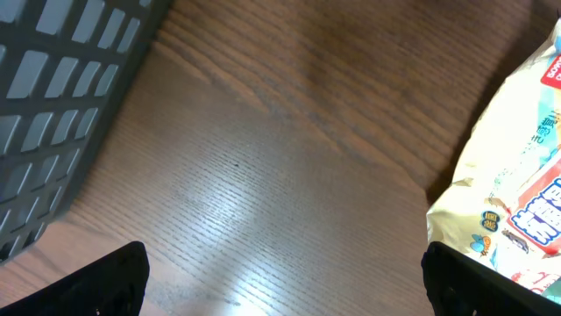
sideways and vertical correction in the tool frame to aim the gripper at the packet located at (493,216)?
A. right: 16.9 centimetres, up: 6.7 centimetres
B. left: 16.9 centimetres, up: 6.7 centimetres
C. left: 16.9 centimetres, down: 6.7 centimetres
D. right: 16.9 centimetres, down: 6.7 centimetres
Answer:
D
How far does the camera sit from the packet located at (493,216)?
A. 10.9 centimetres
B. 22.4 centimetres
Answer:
B
